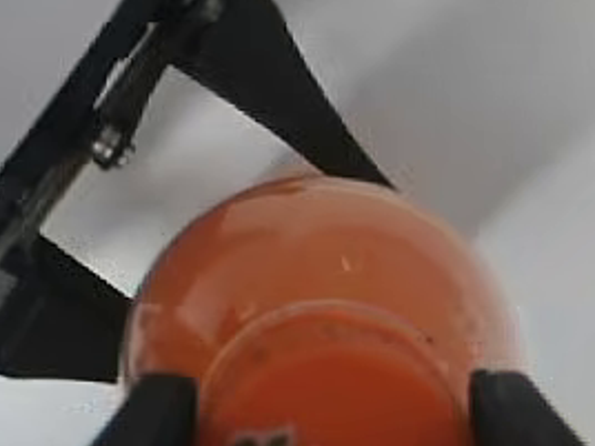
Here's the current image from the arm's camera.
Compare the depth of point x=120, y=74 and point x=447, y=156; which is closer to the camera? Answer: Point x=120, y=74.
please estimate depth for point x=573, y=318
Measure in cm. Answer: 34.0 centimeters.
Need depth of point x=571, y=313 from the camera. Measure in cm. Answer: 34.0 centimeters.
